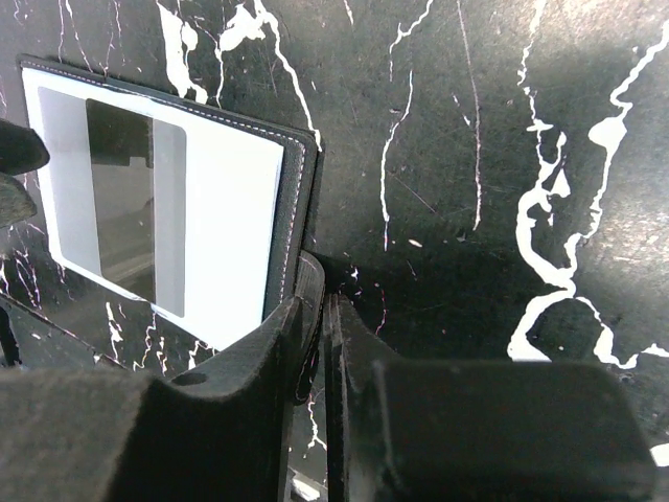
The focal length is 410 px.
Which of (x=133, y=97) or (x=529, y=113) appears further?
(x=133, y=97)

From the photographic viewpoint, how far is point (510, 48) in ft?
0.33

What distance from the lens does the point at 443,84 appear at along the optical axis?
0.11 m

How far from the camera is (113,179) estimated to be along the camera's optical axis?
0.608 feet

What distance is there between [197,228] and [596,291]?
0.14 m

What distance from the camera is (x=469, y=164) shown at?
4.48 inches

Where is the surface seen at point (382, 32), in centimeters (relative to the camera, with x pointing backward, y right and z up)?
(-11.3, 1.3, 6.2)

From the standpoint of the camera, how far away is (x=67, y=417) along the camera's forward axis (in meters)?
0.03

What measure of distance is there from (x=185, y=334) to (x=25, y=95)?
0.465ft

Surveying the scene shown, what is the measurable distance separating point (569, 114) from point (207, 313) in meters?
0.15

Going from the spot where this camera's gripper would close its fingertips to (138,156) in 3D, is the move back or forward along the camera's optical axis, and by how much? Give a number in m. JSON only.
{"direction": "forward", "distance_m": 0.023}

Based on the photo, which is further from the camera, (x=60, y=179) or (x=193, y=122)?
(x=60, y=179)

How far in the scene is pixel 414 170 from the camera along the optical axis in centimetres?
12.2

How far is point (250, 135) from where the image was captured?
144 millimetres

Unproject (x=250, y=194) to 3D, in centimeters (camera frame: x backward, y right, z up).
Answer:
(-15.1, -3.1, 2.2)

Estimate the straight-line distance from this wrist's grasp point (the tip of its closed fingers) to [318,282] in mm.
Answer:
7

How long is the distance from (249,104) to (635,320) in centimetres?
13.4

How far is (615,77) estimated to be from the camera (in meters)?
0.09

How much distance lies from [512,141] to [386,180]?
3.7 centimetres

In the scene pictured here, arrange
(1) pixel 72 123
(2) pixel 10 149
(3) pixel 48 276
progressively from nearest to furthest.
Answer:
(2) pixel 10 149, (1) pixel 72 123, (3) pixel 48 276

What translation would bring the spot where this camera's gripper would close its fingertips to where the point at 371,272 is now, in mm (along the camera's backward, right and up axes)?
(8, 21, 11)

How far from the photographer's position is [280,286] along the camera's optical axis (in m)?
0.16

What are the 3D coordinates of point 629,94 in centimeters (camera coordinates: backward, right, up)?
(-9.2, 6.7, 3.6)

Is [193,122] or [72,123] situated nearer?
[193,122]

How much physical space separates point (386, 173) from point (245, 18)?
0.07 metres

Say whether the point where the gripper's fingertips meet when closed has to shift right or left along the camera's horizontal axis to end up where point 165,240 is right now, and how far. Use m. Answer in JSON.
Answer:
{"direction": "left", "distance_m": 0.067}

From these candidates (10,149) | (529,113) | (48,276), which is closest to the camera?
(529,113)
